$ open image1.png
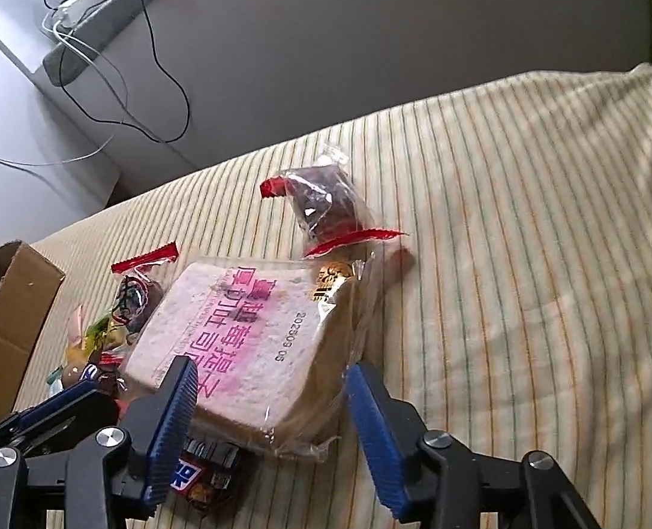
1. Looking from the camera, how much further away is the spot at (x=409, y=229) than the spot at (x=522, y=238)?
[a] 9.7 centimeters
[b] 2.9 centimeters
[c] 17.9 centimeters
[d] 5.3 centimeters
b
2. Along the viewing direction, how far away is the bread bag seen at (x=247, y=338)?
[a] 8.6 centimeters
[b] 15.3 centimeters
b
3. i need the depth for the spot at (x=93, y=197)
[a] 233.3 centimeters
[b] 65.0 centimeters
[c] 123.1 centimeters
b
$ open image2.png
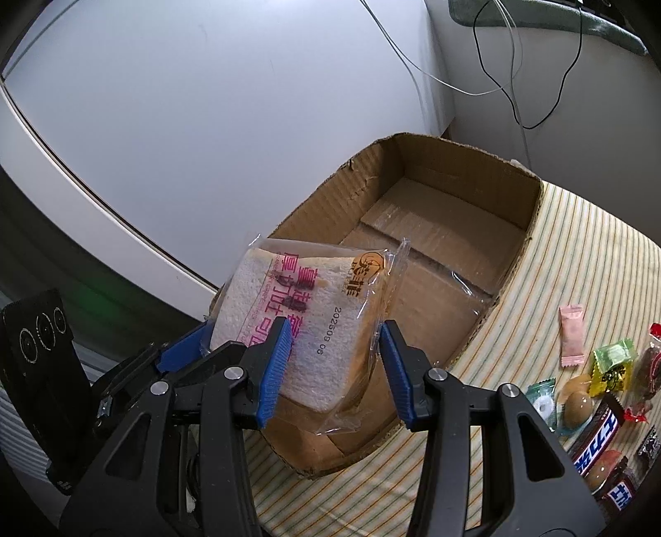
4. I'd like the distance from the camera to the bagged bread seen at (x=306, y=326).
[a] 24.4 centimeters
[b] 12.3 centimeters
b
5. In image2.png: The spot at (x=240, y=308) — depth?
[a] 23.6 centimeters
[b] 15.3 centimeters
b
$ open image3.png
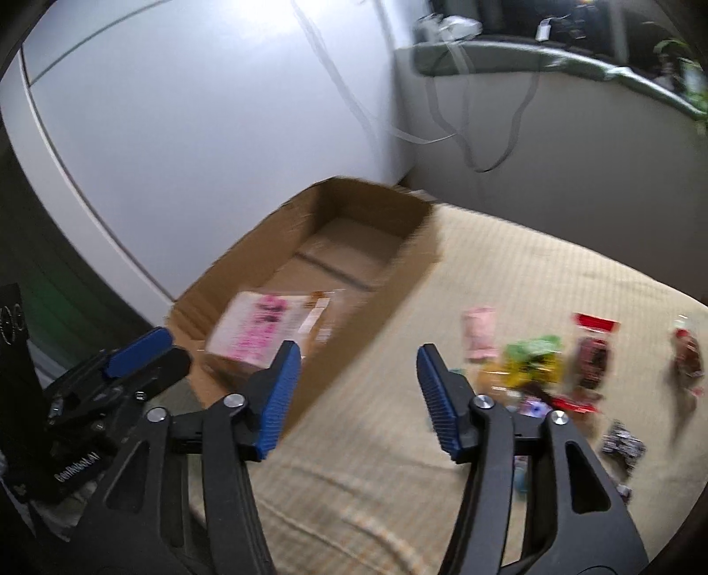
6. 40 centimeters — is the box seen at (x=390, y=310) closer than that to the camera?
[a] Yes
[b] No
a
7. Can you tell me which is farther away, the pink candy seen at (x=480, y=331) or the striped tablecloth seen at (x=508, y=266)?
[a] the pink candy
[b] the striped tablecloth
b
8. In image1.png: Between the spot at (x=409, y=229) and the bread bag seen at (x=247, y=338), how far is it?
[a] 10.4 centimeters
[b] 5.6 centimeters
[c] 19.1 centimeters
a
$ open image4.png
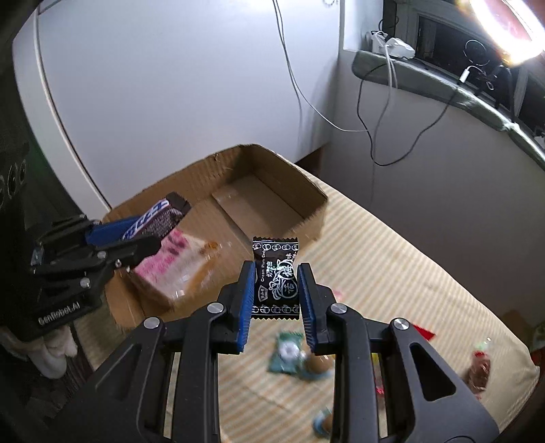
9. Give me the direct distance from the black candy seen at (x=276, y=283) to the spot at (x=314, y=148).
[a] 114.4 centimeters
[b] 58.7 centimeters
b
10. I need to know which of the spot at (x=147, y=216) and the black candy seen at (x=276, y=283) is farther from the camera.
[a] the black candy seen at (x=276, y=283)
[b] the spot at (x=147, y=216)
b
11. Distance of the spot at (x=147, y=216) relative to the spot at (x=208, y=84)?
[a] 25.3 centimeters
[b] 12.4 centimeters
a
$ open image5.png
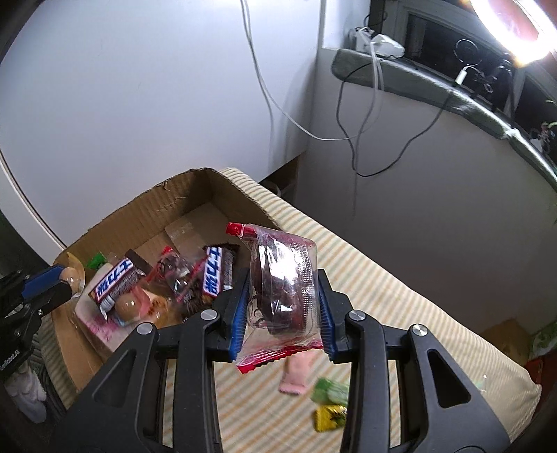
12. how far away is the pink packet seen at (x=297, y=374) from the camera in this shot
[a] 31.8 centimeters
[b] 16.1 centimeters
b
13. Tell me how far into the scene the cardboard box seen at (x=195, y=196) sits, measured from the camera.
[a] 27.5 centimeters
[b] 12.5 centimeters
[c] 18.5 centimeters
a
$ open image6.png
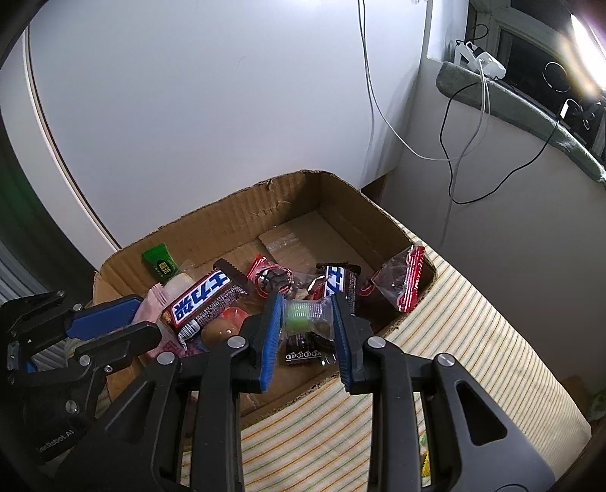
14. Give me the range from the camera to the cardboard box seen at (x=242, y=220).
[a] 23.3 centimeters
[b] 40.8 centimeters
a
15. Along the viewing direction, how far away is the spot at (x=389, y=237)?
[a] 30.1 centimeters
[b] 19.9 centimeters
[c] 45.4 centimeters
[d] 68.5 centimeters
b
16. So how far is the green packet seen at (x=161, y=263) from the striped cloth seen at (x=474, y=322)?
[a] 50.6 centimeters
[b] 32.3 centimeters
b
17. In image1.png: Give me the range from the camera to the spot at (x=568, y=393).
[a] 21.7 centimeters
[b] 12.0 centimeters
b
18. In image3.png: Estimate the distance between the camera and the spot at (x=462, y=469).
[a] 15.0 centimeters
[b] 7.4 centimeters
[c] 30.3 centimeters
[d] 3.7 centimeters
a
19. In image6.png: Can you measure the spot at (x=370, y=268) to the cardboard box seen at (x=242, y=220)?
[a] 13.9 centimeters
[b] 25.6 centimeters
a
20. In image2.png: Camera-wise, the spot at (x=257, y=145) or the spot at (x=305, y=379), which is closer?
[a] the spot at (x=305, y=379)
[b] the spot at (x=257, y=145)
a
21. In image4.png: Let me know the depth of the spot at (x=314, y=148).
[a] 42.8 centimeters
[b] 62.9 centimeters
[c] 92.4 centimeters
b
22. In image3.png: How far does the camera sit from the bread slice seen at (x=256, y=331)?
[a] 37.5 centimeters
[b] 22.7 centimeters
b
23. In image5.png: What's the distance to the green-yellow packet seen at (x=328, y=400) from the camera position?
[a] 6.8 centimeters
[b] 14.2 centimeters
b
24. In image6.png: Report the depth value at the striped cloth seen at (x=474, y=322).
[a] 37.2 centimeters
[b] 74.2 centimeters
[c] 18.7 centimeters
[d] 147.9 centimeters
c
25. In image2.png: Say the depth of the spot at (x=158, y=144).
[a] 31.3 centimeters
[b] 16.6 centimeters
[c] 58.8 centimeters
b
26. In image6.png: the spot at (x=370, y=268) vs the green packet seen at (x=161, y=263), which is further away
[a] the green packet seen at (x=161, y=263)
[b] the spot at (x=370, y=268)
b
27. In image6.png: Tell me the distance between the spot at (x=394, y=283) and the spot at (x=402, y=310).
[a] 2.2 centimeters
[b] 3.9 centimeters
a
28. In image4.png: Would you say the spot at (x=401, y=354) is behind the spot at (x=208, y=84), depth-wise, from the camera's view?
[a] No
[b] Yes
a
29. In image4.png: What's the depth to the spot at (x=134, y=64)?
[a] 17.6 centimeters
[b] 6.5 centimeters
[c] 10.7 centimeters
a
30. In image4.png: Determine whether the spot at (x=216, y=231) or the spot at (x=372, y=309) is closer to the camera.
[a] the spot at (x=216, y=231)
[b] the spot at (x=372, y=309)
b
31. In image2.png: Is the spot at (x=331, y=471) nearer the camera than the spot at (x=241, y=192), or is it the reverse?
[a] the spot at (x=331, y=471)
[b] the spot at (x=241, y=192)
a
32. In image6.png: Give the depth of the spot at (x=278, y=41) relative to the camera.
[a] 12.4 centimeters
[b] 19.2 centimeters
b
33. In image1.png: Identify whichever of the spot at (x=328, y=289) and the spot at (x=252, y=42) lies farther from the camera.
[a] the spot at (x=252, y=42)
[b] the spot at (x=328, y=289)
a
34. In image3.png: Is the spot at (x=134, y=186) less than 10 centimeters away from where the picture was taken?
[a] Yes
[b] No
b
